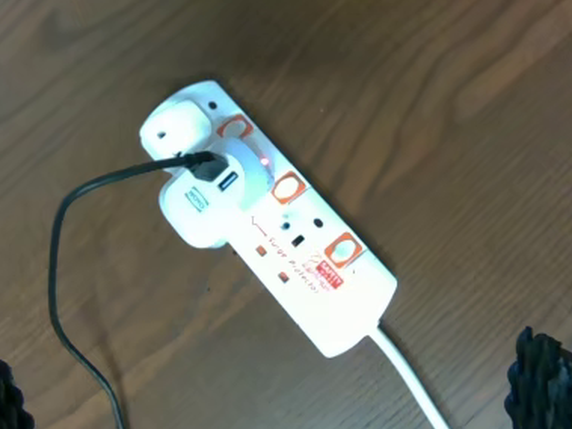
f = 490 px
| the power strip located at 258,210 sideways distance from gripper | Right by 3 millimeters. |
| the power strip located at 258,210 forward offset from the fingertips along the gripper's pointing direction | 226 millimeters. |
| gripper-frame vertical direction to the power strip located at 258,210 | Down. |
